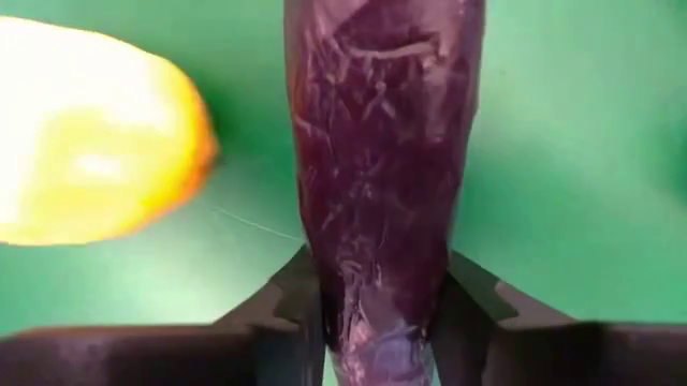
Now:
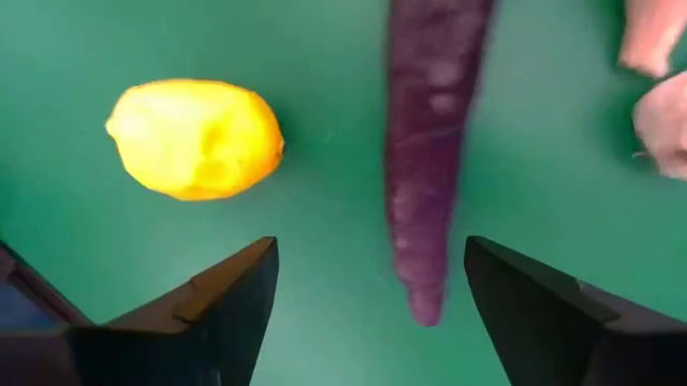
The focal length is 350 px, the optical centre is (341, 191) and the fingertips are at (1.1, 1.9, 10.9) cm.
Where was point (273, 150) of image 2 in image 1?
[190, 162]
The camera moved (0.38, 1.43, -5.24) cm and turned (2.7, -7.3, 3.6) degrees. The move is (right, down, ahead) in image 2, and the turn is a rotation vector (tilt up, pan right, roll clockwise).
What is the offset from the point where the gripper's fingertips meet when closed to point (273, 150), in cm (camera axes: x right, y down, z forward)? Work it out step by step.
Match in image 1: (190, 162)
Lens distortion: small
Without the rotation = (190, 162) rotated by (-2.7, 7.3, -3.6) degrees = (240, 187)
Disparity in y = 187 - 150 = 37 px
Pixels from centre = 187 - 191 = -4 px
Depth = (focal length · move down - pixels from centre · move ahead) / disparity = (350 · 1.43 - (-4) · (-5.24)) / 37 = (500.5 - 20.96) / 37 = 479.54 / 37 = 13.0 cm
Right of the camera = (x - centre x) · depth / focal length = (273 - 341) · 13.0 / 350 = -2.5 cm
Down from the camera = (y - centre y) · depth / focal length = (150 - 191) · 13.0 / 350 = -1.5 cm
From the fingertips = (right, down, depth) - fingertips = (-2.5, -1.5, 13.0) - (1.1, 1.9, 10.9) = (-3.6, -3.4, 2.1) cm
Between the fingers? no
